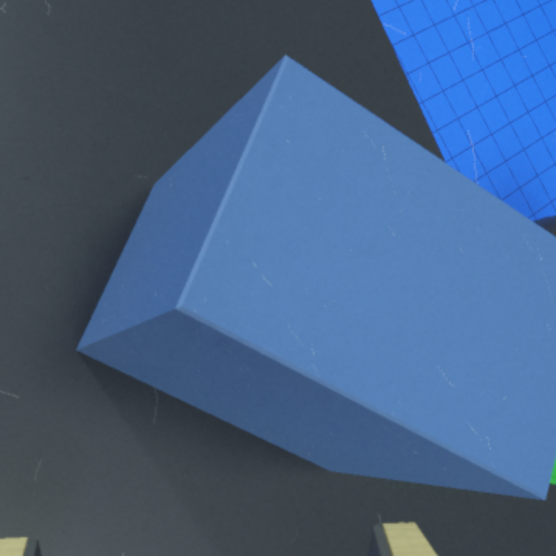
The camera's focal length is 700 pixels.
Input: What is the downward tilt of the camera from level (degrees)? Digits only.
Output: 60
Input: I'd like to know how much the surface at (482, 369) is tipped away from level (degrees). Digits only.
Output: 0
